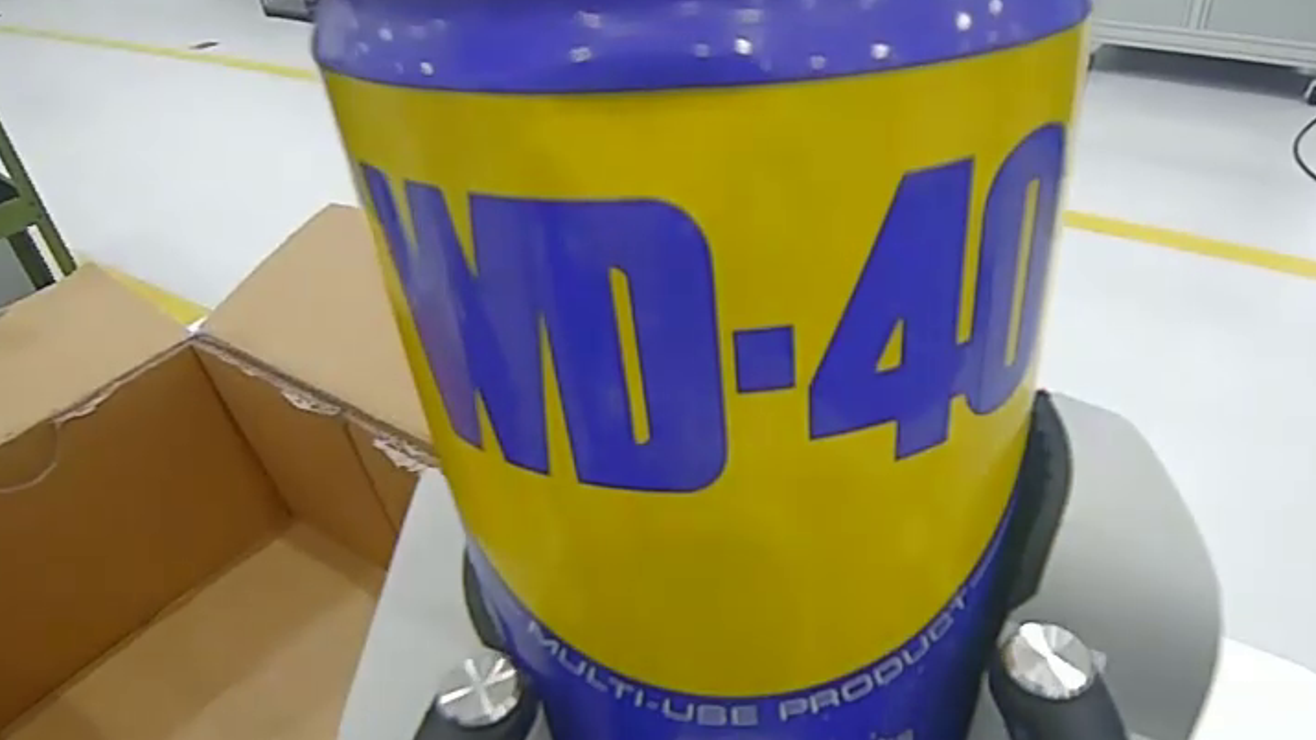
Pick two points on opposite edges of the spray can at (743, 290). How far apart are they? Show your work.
True size ≈ 5.4 cm
Endpoints: (392, 290), (1044, 290)
Size in the image = 1044 − 392 = 652 px
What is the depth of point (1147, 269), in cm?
202.7
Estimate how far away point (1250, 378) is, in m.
1.696
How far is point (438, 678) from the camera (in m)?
0.093
